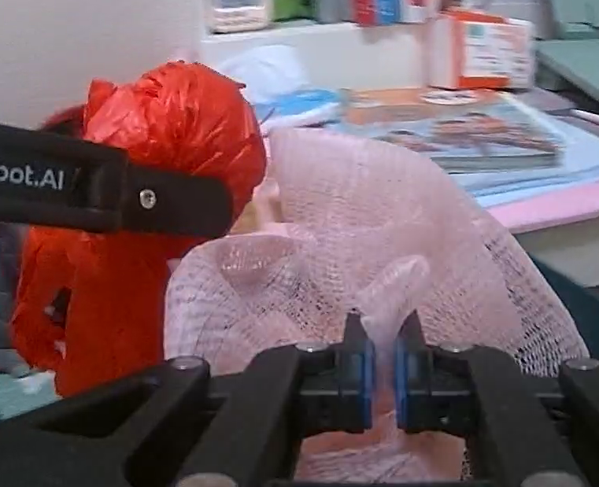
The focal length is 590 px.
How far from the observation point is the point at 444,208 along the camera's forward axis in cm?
14.3

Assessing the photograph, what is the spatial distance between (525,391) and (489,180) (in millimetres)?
391

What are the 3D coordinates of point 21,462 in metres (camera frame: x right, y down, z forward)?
(-0.034, 0.027, 0.063)

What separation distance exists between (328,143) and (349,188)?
0.01 metres

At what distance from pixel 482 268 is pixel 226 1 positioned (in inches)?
24.48

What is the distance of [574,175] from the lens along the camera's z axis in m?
0.45

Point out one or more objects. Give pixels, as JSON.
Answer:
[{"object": "pink mesh net", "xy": [364, 252]}]

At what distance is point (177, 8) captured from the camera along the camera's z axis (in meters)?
0.83

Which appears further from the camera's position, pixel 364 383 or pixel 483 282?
pixel 483 282

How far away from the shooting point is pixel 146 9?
0.82 metres

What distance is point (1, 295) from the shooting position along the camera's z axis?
32.27 inches

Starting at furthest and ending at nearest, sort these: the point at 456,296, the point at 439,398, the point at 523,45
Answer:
the point at 523,45
the point at 456,296
the point at 439,398

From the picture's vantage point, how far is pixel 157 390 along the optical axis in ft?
0.28

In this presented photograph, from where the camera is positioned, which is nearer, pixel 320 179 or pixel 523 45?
pixel 320 179

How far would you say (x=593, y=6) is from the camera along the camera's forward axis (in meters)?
0.75

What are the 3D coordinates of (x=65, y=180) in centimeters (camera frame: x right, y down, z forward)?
(-4.5, -1.1, 10.7)

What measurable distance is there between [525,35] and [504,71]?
59mm

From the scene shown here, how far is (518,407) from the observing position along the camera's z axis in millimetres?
76
